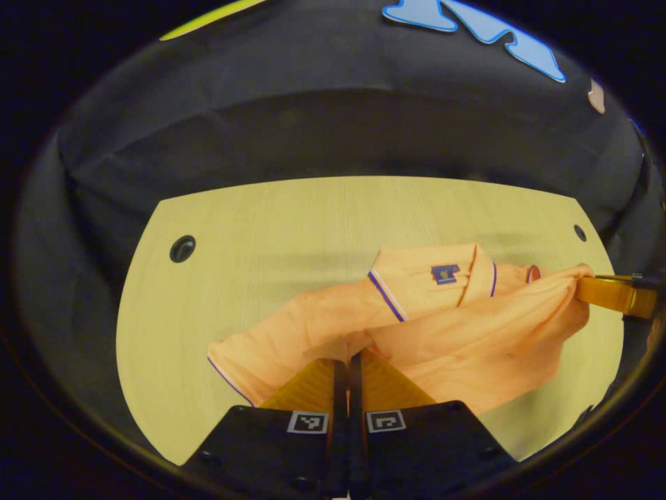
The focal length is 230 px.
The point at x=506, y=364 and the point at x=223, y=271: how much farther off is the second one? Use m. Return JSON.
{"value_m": 0.125}
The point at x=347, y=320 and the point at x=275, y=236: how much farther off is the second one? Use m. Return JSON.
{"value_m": 0.083}
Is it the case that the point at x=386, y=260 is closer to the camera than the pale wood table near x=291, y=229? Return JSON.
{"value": true}
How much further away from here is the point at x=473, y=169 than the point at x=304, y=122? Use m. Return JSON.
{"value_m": 0.064}
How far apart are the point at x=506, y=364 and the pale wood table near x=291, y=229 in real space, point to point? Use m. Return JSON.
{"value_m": 0.378}
